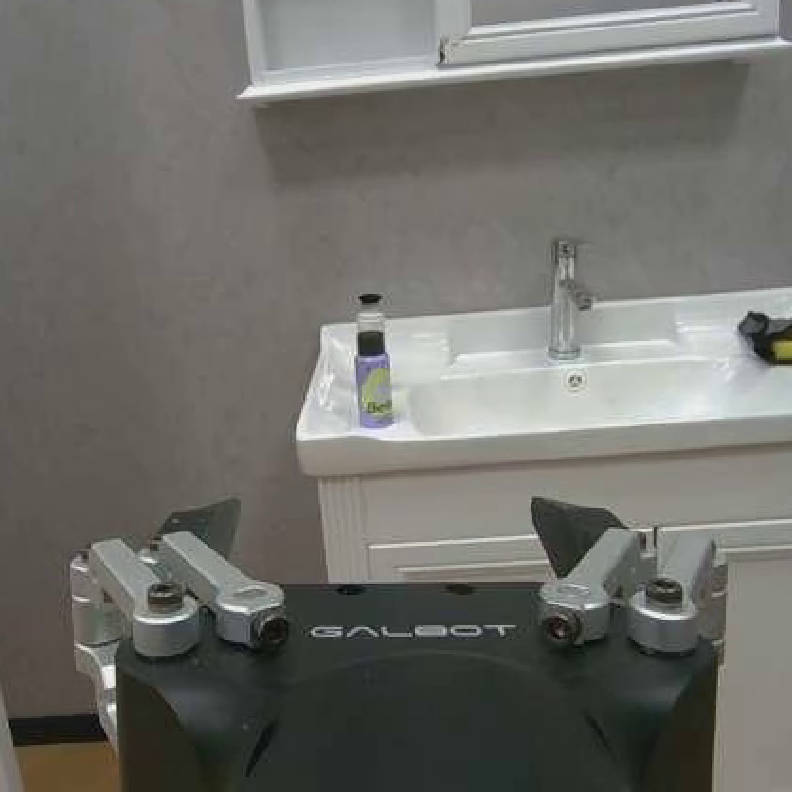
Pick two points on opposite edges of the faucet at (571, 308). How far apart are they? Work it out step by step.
Physical size ≈ 18.9 cm
Edge pixels: (569, 359), (574, 240)
Apparent size = √((574 - 569)² + (359 - 240)²) = 119 px
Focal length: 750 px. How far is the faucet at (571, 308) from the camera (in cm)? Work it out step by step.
Depth = focal length × physical size / apparent size = 750 × 18.9 / 119 = 119.1 cm
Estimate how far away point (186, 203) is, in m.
1.222
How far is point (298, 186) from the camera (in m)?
1.207
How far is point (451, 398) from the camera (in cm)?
114.1
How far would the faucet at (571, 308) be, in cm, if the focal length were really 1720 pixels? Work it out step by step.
Depth = focal length × physical size / apparent size = 1720 × 18.9 / 119 = 273.2 cm
